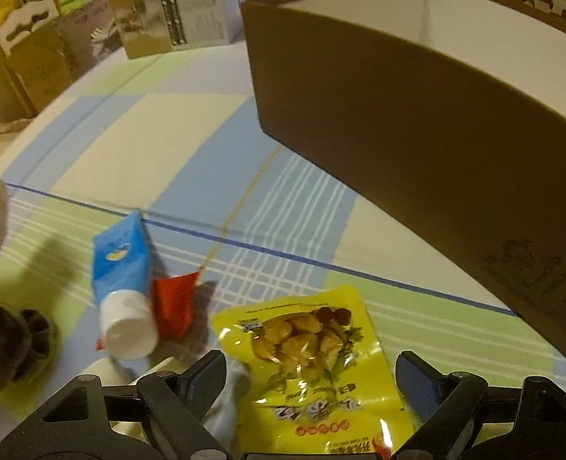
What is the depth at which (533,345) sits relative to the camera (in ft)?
0.511

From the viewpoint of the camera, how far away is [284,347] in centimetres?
15.9

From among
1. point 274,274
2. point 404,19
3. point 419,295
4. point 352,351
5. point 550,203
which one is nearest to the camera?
point 550,203

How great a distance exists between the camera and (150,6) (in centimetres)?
41.3

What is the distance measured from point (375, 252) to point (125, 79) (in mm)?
437

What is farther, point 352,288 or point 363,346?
point 352,288

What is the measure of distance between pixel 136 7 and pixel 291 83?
0.376 m

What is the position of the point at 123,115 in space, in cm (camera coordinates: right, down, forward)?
(-18.7, -13.8, 36.8)

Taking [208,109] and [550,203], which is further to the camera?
[208,109]

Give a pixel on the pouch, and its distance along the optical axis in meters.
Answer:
(312, 361), 0.153 meters

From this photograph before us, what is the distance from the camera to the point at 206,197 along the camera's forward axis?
25.8cm

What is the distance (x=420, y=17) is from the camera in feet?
1.094

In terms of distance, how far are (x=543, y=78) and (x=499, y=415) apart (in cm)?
35.1

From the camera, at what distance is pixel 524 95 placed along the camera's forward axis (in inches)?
4.12

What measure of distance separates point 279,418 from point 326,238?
0.115 metres

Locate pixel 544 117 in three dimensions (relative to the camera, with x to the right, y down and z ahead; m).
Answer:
(0.097, -0.047, 0.102)

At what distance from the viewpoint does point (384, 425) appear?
133 millimetres

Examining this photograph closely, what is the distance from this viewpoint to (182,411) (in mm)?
71
